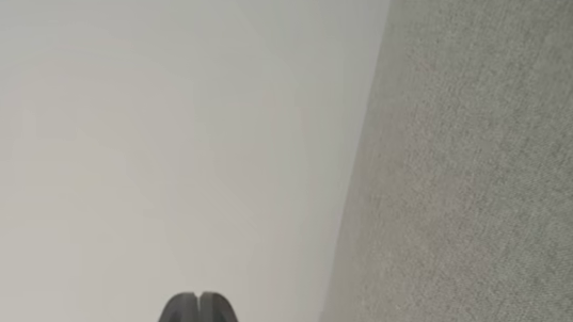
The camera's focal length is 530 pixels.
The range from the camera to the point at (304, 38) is 631 mm.
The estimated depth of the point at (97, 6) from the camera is 572 mm.
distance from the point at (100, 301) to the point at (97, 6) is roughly 351 mm
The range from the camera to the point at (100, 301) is 639 mm.
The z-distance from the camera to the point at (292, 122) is 653 mm.
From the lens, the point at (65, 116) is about 587 mm away.
